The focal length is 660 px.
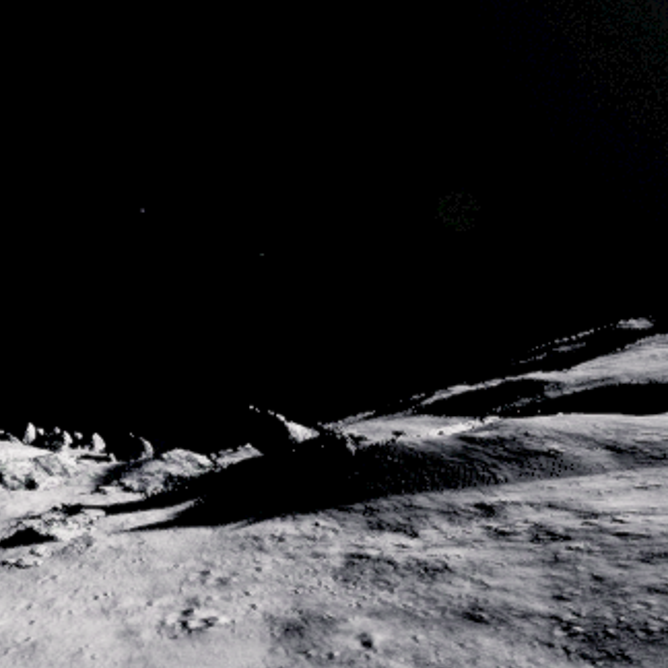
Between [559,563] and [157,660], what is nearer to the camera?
[157,660]

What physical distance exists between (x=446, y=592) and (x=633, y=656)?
5884mm

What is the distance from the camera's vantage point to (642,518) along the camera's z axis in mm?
19901

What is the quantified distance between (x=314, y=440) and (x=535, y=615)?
22.6m

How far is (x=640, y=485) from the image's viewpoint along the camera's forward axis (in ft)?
79.1

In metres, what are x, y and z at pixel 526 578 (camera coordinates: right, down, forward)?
(4.90, 6.27, 16.96)

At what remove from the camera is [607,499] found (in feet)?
76.1

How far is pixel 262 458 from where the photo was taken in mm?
39135

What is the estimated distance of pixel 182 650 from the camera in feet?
49.3

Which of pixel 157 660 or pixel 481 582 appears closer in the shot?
pixel 157 660

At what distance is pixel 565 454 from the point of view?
29.9 meters

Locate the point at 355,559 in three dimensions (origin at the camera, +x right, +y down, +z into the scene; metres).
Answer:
(0.70, 7.47, 21.79)

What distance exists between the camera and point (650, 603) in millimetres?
13565

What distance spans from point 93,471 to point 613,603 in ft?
124

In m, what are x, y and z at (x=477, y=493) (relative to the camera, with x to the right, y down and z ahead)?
(5.88, 6.66, 27.36)

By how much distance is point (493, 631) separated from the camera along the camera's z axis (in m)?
13.7

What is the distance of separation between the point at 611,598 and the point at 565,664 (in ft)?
10.1

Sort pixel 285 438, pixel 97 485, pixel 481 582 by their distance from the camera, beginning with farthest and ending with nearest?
pixel 97 485
pixel 285 438
pixel 481 582

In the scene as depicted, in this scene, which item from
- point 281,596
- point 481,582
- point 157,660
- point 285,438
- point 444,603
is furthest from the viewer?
point 285,438

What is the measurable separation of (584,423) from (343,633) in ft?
82.5

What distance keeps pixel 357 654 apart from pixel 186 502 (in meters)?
22.4

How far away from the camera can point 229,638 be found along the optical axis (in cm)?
1544

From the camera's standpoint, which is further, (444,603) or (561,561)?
(561,561)
